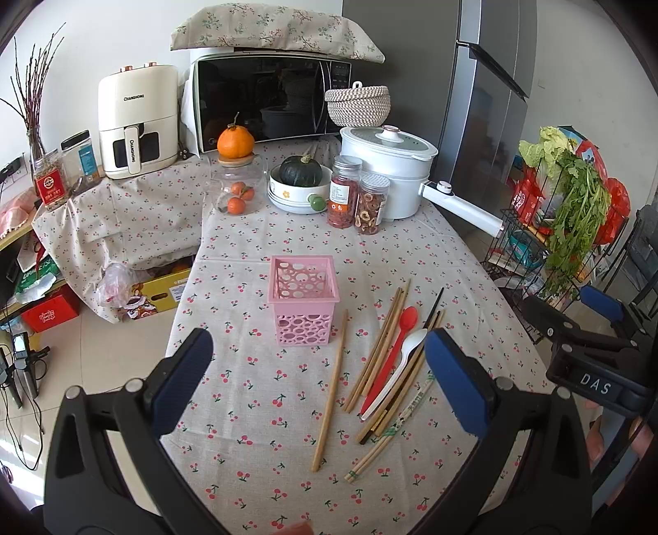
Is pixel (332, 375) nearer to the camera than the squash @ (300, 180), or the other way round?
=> In the comparison between the squash @ (300, 180) and pixel (332, 375), the closer to the camera is pixel (332, 375).
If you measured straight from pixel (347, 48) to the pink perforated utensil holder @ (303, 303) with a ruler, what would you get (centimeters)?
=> Pixel (347, 48) and the pink perforated utensil holder @ (303, 303) sit about 69.2 cm from each other.
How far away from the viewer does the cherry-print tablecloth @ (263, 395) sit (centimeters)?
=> From the viewpoint of this photo, the cherry-print tablecloth @ (263, 395) is 26.8 cm away.
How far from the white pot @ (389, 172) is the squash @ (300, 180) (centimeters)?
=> The Euclidean distance from the squash @ (300, 180) to the white pot @ (389, 172) measures 19.1 cm.
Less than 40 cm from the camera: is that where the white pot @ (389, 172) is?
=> No
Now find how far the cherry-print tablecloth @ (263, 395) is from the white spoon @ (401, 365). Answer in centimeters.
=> The direct distance between the white spoon @ (401, 365) and the cherry-print tablecloth @ (263, 395) works out to 17.9 cm.
